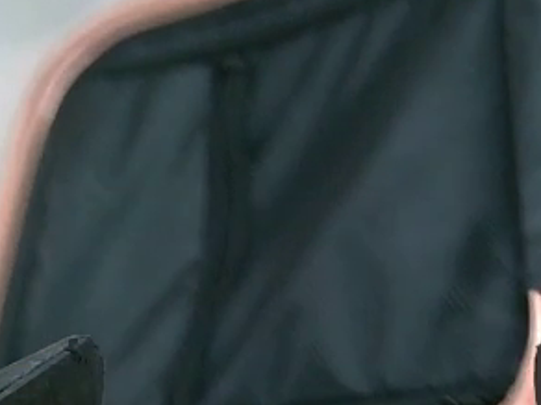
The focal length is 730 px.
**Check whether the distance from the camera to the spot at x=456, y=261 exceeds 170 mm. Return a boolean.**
True

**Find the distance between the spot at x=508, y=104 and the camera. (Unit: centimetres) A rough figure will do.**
40 cm

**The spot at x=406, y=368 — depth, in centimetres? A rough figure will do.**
36 cm

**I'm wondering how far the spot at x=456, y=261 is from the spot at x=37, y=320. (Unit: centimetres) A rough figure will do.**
30 cm

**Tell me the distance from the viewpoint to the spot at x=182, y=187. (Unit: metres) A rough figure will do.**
0.54 m

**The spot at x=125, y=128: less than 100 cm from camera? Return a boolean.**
True

